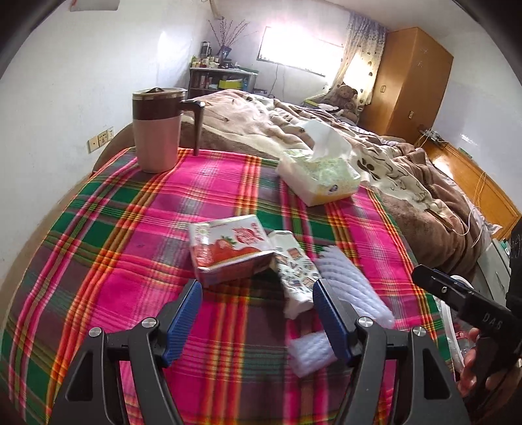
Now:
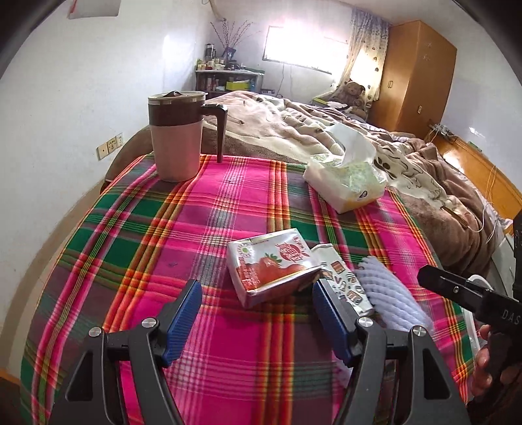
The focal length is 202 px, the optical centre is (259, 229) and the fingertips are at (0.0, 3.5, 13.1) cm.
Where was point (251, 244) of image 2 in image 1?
[209, 226]
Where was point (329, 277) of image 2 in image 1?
[283, 262]
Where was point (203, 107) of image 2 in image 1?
[182, 103]
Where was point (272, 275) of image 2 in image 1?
[225, 255]
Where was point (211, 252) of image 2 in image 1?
[177, 235]
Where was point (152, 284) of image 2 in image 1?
[121, 262]
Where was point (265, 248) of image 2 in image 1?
[222, 231]
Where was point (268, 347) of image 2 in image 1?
[220, 326]
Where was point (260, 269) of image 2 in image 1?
[214, 249]
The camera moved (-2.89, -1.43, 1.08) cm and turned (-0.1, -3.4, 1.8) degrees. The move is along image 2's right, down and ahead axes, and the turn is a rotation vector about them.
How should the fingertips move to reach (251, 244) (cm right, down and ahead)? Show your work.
Match in image 1: (209, 226)
Lens distortion: small
Corrected for the turn = (209, 226) rotated by (0.1, 3.4, -1.8) degrees = (221, 227)
Disparity in x = 221 - 251 = -30 px
Pixels from centre = 221 - 259 = -38 px
Depth = (focal length * move right - pixels from centre * move ahead) / disparity = (202 * (-2.89) - (-38) * 1.08) / (-30) = (-583.78 - (-41.04)) / (-30) = -542.74 / (-30) = 18.1 cm
Right of the camera = (x - centre x) * depth / focal length = (251 - 259) * 18.1 / 202 = -0.7 cm
Down from the camera = (y - centre y) * depth / focal length = (244 - 229) * 18.1 / 202 = 1.3 cm
From the fingertips = (right, down, depth) - fingertips = (-0.7, 1.3, 18.1) - (0.0, 3.5, 13.1) = (-0.7, -2.2, 5.0) cm
If I closed now, would that point be between the fingertips? no
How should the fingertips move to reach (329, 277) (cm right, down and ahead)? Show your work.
Match in image 1: (283, 262)
Lens distortion: too large to triangulate
Depth: about 16.8 cm
Right of the camera: about 6.3 cm
Down from the camera: about 4.2 cm
From the fingertips = (right, down, depth) - fingertips = (6.3, 4.2, 16.8) - (0.0, 3.5, 13.1) = (6.3, 0.7, 3.7) cm
If I closed now, would that point be between the fingertips? no
